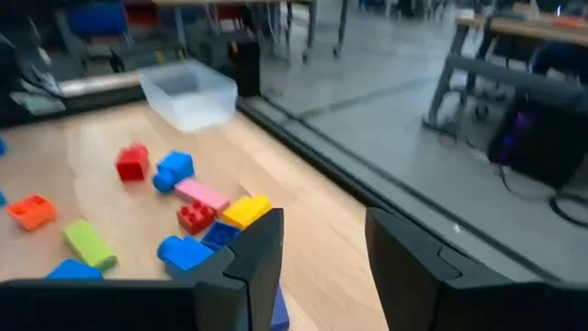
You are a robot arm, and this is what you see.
(1) If the orange block seen at (x=33, y=211) were pushed directly away from the small blue cube seen at (x=221, y=233), would it move to the left or right in the image?
Solution: Left.
(2) Should the camera swing right or left to bring the long green block seen at (x=84, y=242) toward the centre of the view?
Solution: Left.
(3) Viewing this image upside down (turned, not mirrored), which side of the small blue cube seen at (x=221, y=233) is the long green block seen at (x=84, y=242) on, left or right?
Solution: Right.
(4) With a barrier placed midway between the orange block seen at (x=33, y=211) and the yellow block seen at (x=245, y=211), which side of it in the image, left or right, would the arm reach to grab the orange block seen at (x=33, y=211)?
Solution: Left.
